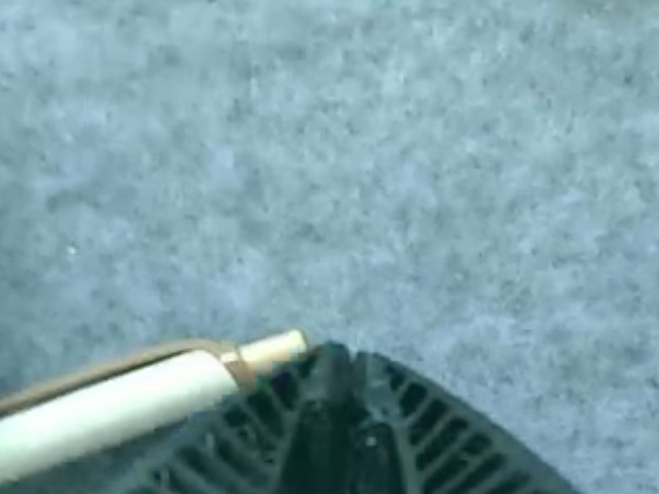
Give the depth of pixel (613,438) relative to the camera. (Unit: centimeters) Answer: 16.2 centimeters
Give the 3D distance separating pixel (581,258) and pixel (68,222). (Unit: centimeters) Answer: 10.1 centimeters
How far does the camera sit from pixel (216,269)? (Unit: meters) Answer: 0.186 meters
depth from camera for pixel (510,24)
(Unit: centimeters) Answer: 18.2 centimeters
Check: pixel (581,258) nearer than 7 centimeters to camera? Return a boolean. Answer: false
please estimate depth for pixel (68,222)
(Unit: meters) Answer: 0.196 meters
